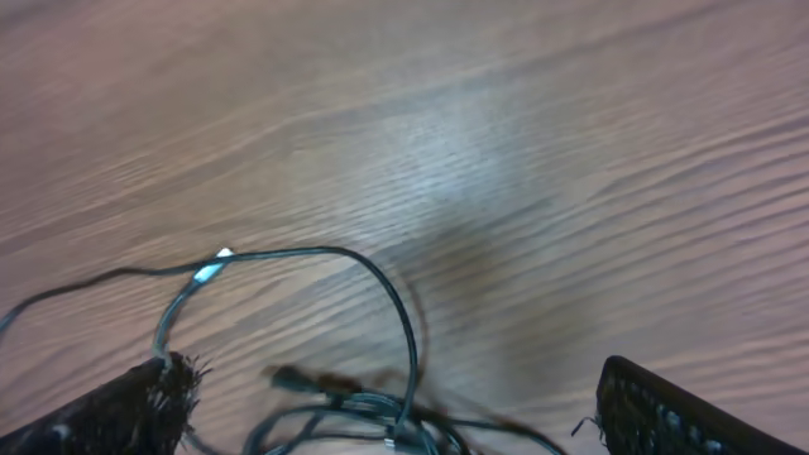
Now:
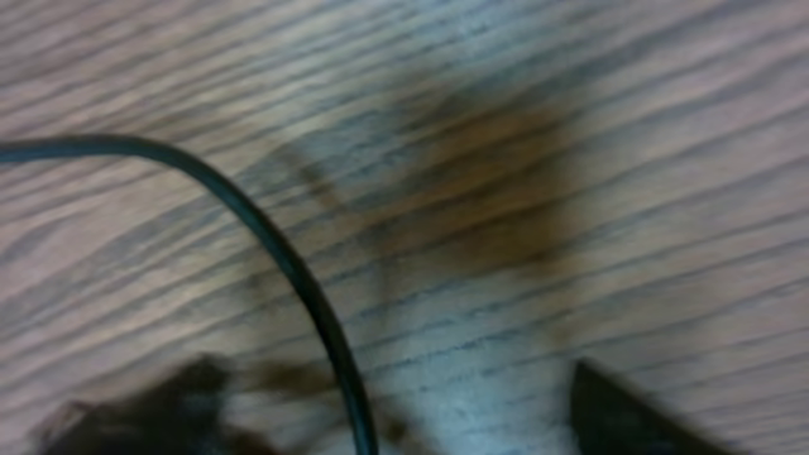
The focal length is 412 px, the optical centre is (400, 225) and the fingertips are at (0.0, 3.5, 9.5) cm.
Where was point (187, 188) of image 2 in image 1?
[341, 266]
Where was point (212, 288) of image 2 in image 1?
[346, 307]
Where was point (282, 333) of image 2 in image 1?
[374, 327]
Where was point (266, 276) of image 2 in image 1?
[369, 301]
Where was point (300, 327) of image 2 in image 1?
[383, 324]
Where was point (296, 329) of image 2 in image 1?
[380, 325]
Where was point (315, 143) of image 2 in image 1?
[394, 249]
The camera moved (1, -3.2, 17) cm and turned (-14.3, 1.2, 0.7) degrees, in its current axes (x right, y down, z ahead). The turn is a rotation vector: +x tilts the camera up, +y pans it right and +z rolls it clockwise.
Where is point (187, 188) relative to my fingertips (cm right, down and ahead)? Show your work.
In image 1: (341, 266)
Lens distortion: small
With the camera's turn undone = (341, 266) rotated by (14.3, -1.2, -0.7) degrees = (332, 163)
Shift in x = 332 - 187 = 145 px
Pixels from centre = 332 - 400 = -68 px
Depth = (focal length * move right - pixels from centre * move ahead) / shift = (412 * 1 - (-68) * 17) / 145 = (412 - (-1156)) / 145 = 1568 / 145 = 10.8 cm
Right of the camera = (x - centre x) * depth / focal length = (187 - 400) * 10.8 / 412 = -5.6 cm
Down from the camera = (y - centre y) * depth / focal length = (188 - 225) * 10.8 / 412 = -1.0 cm
From the fingertips = (right, down, depth) - fingertips = (-5.6, -1.0, 10.8) - (0.0, 3.5, 9.5) = (-5.6, -4.5, 1.3) cm
Between the fingers? no
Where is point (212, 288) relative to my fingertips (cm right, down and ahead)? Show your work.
In image 1: (346, 307)
Lens distortion: small
With the camera's turn undone = (346, 307) rotated by (14.3, -1.2, -0.7) degrees = (339, 204)
Shift in x = 339 - 212 = 127 px
Pixels from centre = 339 - 400 = -61 px
Depth = (focal length * move right - pixels from centre * move ahead) / shift = (412 * 1 - (-61) * 17) / 127 = (412 - (-1037)) / 127 = 1449 / 127 = 11.4 cm
Right of the camera = (x - centre x) * depth / focal length = (212 - 400) * 11.4 / 412 = -5.2 cm
Down from the camera = (y - centre y) * depth / focal length = (288 - 225) * 11.4 / 412 = 1.7 cm
From the fingertips = (right, down, depth) - fingertips = (-5.2, 1.7, 11.4) - (0.0, 3.5, 9.5) = (-5.2, -1.8, 1.9) cm
Between the fingers? no
